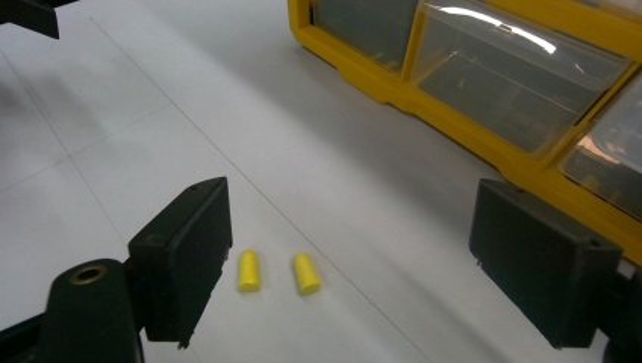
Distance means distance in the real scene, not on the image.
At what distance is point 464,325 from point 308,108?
0.20m

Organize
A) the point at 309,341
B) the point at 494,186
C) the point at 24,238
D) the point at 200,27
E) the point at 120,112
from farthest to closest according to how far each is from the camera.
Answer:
1. the point at 200,27
2. the point at 120,112
3. the point at 24,238
4. the point at 309,341
5. the point at 494,186

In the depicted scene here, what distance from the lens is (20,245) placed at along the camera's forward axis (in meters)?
0.22

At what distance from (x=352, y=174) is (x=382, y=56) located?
10.8cm

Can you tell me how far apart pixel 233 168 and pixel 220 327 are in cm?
11.5

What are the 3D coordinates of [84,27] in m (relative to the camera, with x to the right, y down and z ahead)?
(-0.265, -0.172, 0.366)

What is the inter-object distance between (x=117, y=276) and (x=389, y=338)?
0.532 ft

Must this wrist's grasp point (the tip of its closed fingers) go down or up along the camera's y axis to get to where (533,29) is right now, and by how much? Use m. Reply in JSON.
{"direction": "up", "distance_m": 0.089}

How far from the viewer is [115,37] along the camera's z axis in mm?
356

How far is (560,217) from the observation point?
0.07 m

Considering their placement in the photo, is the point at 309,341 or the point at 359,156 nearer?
the point at 309,341

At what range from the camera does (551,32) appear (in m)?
0.17

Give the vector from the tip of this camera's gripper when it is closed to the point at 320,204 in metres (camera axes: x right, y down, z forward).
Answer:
(-0.009, 0.010, 0.123)

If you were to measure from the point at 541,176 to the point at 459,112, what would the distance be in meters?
0.07

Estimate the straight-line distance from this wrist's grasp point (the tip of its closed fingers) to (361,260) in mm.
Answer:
110

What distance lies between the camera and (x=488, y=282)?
0.20 metres

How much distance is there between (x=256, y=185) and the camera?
0.25m

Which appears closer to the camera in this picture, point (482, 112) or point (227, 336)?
point (227, 336)

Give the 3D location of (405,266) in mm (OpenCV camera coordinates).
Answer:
(54, 55, 209)

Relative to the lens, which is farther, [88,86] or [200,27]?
[200,27]

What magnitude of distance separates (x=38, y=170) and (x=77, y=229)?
0.239ft

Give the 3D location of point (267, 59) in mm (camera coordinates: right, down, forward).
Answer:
(-54, -123, 332)

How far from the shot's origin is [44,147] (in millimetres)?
268

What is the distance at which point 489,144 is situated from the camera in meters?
0.23

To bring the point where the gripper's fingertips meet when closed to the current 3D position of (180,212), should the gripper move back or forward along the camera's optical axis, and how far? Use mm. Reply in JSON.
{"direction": "back", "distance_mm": 36}

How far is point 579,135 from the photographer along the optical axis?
0.640 ft

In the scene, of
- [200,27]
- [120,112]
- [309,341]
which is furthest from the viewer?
[200,27]
